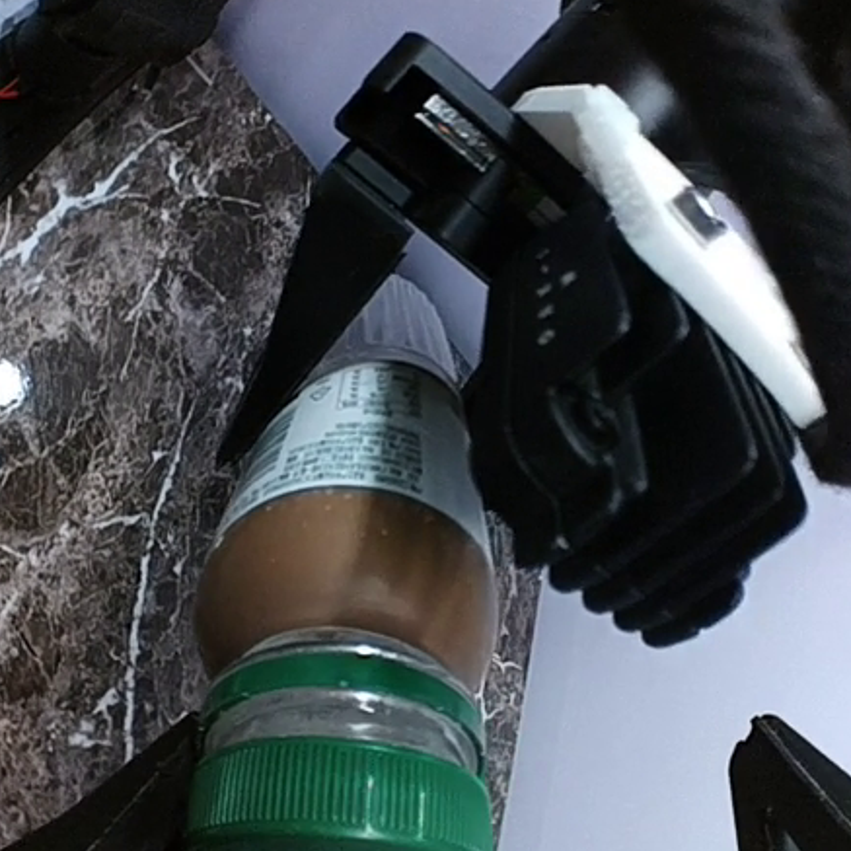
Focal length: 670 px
Horizontally, the bottle is offset from the gripper to the left.
The gap between the jaw tips and the white label located at (376, 427) is about 2.2 inches.
To bring the jaws onto the bottle vertically in the wrist view, the gripper should travel 1.1 inches up.
Measured left/right from the fingertips, the green cap sits 0.8 inches to the left.
